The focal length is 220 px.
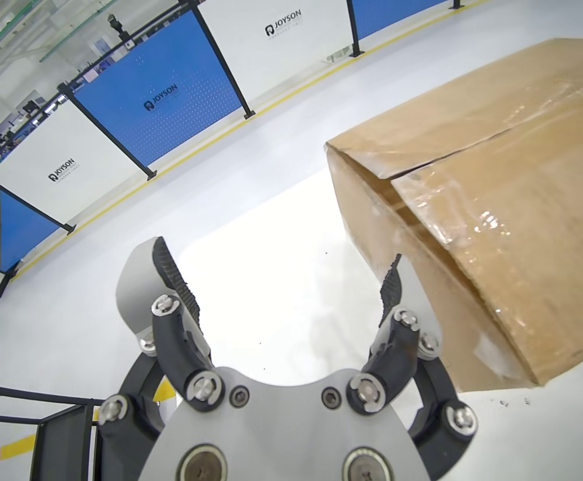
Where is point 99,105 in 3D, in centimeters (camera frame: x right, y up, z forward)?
(-189.7, 145.1, 211.5)

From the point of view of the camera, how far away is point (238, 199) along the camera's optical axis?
1.74m

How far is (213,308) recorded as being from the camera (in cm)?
36.1

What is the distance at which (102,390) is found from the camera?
1257mm

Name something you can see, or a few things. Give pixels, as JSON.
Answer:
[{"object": "box", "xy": [491, 191]}]

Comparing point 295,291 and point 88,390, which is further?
point 88,390

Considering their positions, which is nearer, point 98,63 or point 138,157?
point 98,63

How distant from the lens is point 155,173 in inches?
107.54

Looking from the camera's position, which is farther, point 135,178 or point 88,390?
point 135,178

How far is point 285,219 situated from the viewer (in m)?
0.42

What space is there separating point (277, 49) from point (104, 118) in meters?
1.99

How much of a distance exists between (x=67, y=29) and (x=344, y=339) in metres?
6.30

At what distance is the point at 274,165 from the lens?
5.922ft

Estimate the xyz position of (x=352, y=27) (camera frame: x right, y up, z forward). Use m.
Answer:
(0.757, 2.382, 2.232)

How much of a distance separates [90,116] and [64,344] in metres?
2.24

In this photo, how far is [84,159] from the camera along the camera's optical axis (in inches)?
94.17

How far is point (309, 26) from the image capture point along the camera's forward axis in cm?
214.1

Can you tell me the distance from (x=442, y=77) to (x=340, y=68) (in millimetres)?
1175
